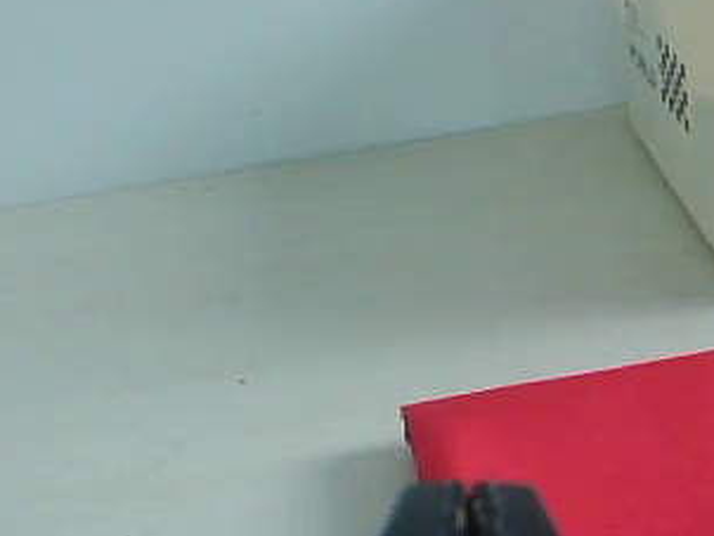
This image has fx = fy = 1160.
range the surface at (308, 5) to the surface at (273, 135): 8.1 centimeters
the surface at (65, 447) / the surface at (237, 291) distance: 12.4 centimeters
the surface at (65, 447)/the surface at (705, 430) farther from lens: the surface at (65, 447)
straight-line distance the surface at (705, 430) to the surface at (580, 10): 33.1 centimeters
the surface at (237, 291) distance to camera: 57.1 centimeters
